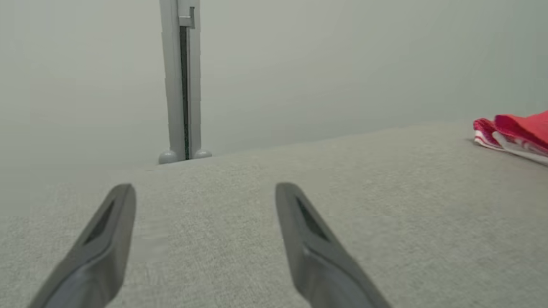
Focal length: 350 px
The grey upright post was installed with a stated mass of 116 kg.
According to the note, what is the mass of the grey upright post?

116 kg

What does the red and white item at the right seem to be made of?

Fabric

Compute the depth of the grey post @ 180,31 in camera coordinates.

The camera is 613 mm from the grey post @ 180,31.

By what amount is the spot at pixel 165,77 deeper than the spot at pixel 142,222?

I'd say 370 mm.

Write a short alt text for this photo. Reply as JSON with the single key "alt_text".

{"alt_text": "Two gripper fingers over a pale grey surface, with a grey upright post behind and a red and white item at the right edge."}

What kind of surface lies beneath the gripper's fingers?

A flat, light grey, speckled surface

i need the depth for the spot at pixel 539,277

Its depth is about 235 mm.

